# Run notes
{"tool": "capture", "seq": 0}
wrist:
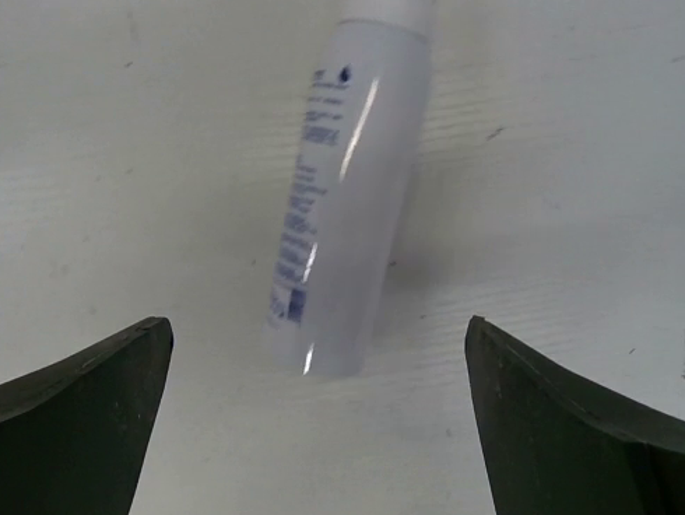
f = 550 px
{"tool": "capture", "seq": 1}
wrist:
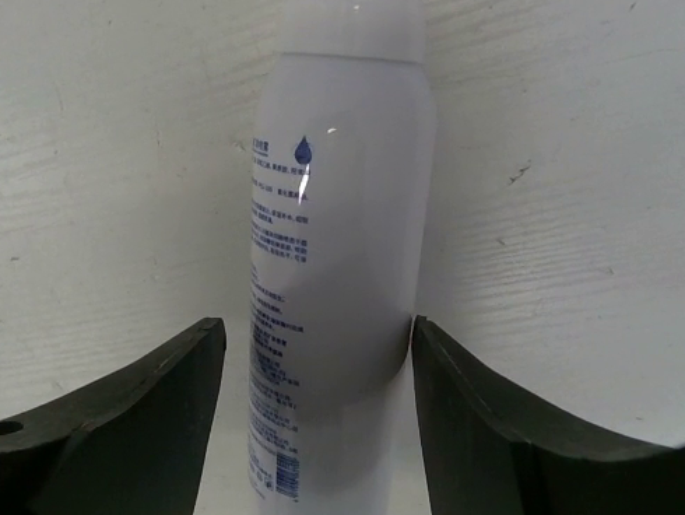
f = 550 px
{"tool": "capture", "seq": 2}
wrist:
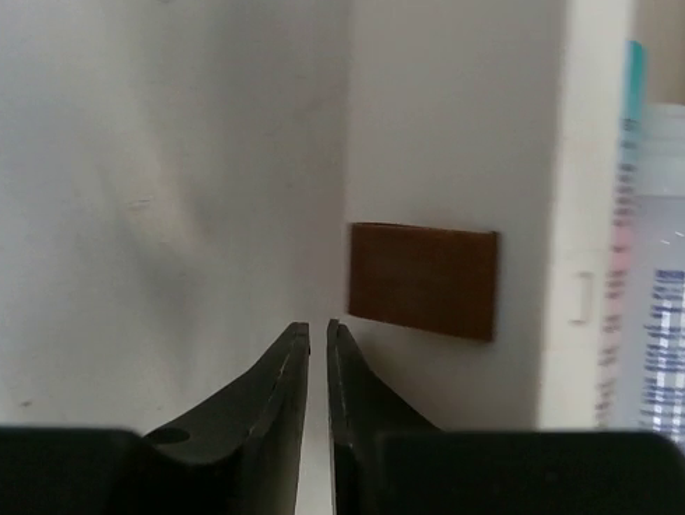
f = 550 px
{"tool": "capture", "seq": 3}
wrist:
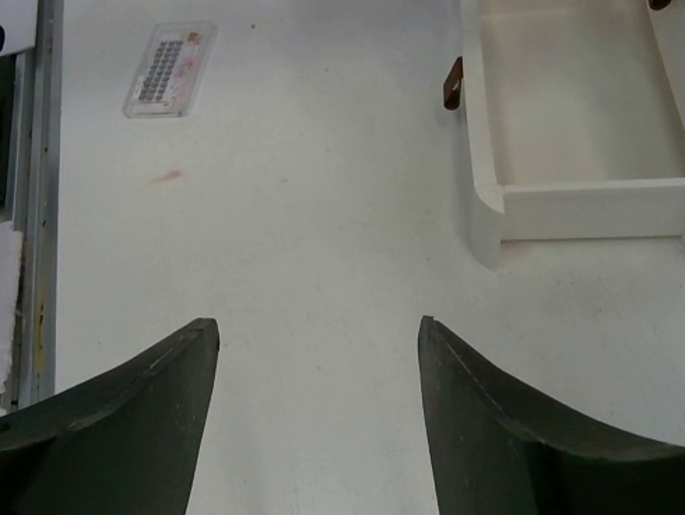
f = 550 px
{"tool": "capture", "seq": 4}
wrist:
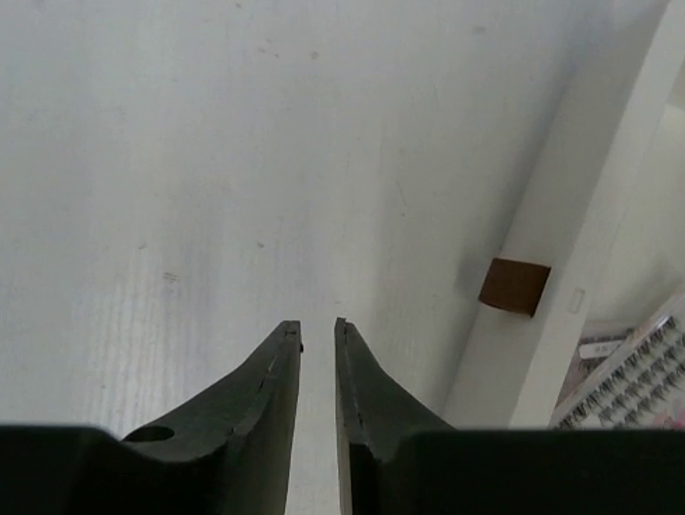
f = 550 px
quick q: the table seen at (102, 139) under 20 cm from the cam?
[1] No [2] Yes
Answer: [1] No
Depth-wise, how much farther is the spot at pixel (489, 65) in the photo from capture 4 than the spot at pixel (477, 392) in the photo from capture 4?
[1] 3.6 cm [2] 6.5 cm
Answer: [1] 3.6 cm
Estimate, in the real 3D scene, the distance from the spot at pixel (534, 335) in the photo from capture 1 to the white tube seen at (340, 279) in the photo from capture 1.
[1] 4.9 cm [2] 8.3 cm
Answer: [2] 8.3 cm
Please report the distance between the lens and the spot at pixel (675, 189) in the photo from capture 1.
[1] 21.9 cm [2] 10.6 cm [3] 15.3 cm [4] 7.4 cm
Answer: [3] 15.3 cm
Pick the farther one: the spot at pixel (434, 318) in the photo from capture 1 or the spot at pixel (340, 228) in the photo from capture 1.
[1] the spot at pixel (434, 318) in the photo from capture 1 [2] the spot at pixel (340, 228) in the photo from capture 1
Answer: [1] the spot at pixel (434, 318) in the photo from capture 1
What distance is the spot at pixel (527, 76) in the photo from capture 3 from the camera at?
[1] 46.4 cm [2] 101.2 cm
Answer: [1] 46.4 cm
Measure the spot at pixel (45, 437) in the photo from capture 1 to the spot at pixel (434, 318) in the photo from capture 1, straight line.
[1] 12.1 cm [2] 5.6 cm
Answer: [1] 12.1 cm
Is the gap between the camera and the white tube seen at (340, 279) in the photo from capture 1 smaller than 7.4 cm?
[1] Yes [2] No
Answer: [2] No
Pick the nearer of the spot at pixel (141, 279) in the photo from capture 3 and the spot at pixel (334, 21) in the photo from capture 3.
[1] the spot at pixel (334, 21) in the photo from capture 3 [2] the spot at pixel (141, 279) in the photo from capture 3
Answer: [2] the spot at pixel (141, 279) in the photo from capture 3
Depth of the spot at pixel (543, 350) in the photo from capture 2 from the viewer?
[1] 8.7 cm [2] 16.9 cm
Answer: [1] 8.7 cm
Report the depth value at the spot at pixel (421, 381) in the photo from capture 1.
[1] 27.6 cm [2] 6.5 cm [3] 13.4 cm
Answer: [3] 13.4 cm
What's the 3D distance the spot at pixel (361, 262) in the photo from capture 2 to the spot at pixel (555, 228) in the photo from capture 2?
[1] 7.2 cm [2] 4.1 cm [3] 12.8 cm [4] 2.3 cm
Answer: [2] 4.1 cm
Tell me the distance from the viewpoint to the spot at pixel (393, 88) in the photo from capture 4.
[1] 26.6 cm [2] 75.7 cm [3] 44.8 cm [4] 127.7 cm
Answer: [1] 26.6 cm
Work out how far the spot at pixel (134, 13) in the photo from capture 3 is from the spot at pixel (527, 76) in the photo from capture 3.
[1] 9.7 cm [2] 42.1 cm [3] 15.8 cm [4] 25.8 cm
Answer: [2] 42.1 cm
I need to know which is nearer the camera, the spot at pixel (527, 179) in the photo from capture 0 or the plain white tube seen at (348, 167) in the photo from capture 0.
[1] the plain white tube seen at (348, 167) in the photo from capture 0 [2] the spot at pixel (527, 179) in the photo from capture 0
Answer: [1] the plain white tube seen at (348, 167) in the photo from capture 0
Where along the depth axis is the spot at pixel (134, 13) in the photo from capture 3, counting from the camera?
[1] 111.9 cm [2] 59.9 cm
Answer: [2] 59.9 cm
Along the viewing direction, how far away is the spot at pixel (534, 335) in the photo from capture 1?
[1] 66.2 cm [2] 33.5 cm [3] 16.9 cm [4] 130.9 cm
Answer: [3] 16.9 cm
